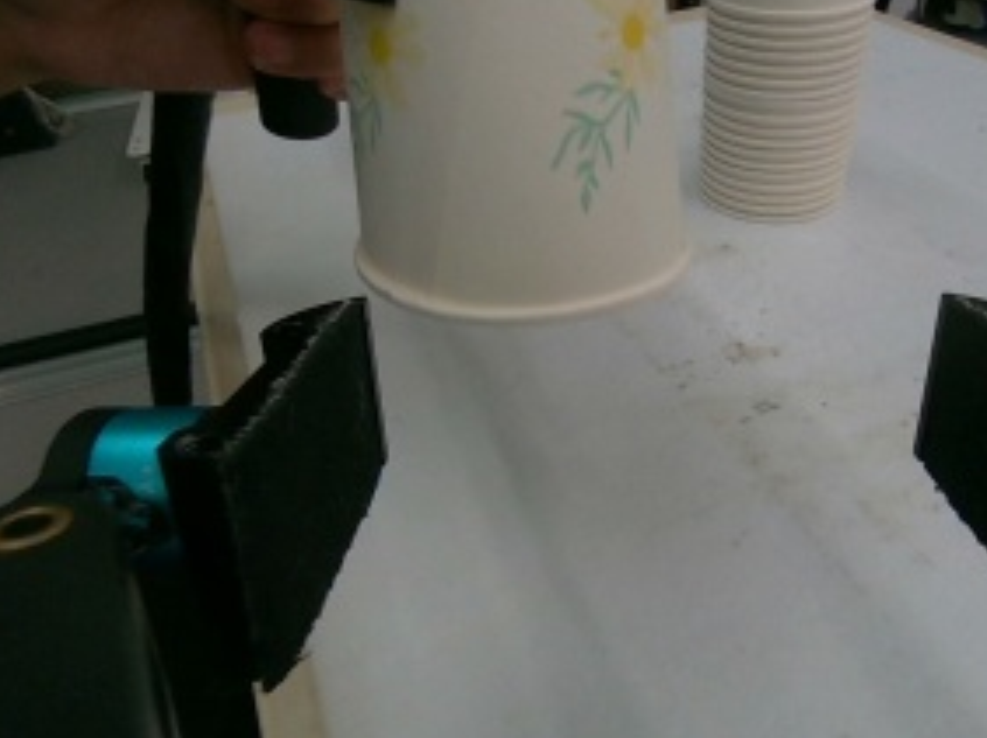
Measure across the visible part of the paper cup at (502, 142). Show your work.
Physical size ≈ 5.8 cm
Opposite edges: (354, 152), (672, 132)
Size in pixels = √((672 - 354)² + (152 - 132)²) = 319 px
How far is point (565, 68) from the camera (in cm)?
12.2
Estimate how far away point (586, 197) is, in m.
0.132
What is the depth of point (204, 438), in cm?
7.3
